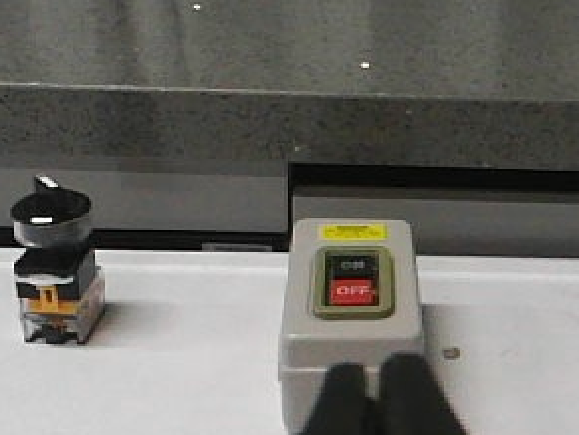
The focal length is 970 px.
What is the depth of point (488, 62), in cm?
55.4
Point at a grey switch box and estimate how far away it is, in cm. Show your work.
Position in the image: (349, 304)
Endpoints: (282, 325), (421, 325)
Apparent span = 421 - 282 = 139 px
Real span ≈ 5.5 cm
Depth = focal length * real span / apparent span = 970 * 5.5 / 139 = 38.4 cm
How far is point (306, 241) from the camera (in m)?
0.446
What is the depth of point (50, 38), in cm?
57.5
